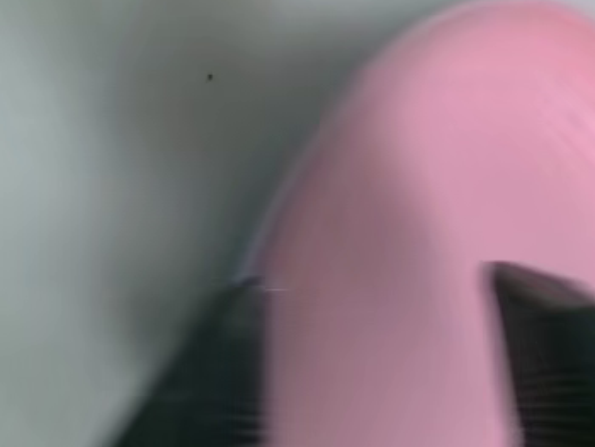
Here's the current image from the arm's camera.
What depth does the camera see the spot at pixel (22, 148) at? ~0.126 m
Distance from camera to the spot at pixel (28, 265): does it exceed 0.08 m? yes
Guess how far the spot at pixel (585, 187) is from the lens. ~0.199 m
